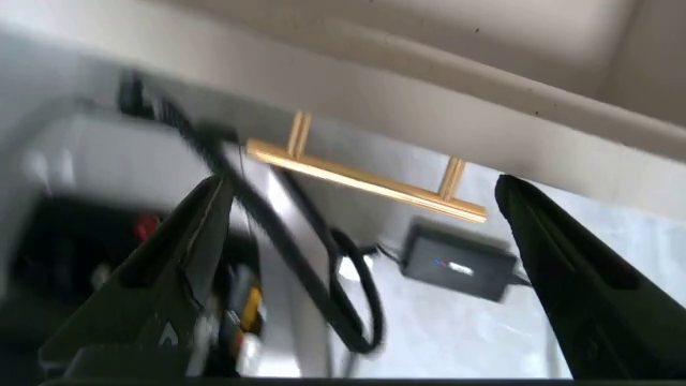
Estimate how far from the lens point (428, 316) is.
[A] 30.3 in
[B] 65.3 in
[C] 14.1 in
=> [A]
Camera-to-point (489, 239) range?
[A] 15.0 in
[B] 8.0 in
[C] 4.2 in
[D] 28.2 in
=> [D]
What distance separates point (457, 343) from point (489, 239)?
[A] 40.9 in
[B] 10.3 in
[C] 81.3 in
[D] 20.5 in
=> [B]
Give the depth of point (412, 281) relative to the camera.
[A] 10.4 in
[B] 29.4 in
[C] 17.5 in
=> [B]
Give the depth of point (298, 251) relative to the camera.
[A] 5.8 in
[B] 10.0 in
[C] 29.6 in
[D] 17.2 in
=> [D]
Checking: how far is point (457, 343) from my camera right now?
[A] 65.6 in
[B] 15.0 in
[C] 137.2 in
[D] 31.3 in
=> [D]
